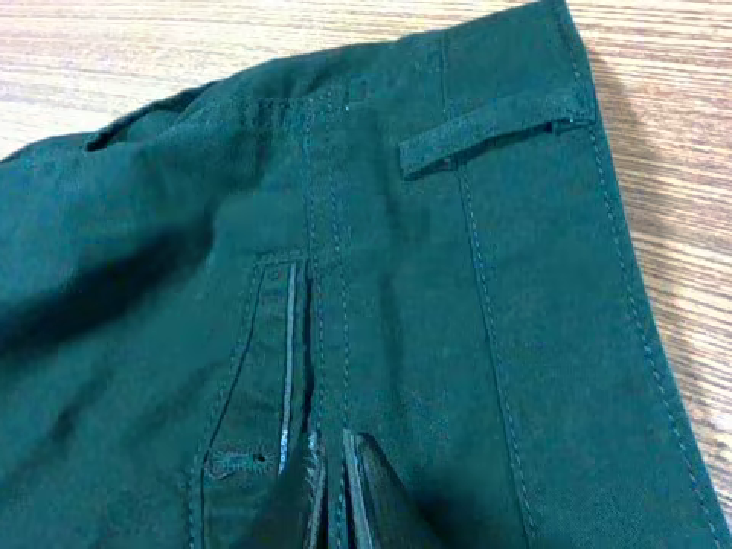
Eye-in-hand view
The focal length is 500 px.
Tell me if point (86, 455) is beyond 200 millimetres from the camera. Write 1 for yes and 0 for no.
0
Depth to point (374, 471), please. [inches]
about 2.9 inches
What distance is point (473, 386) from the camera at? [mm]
about 136 millimetres
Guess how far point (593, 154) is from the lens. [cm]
about 15.1 centimetres
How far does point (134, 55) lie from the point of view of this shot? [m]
about 0.256 metres
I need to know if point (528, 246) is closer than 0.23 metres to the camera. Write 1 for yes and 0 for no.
1
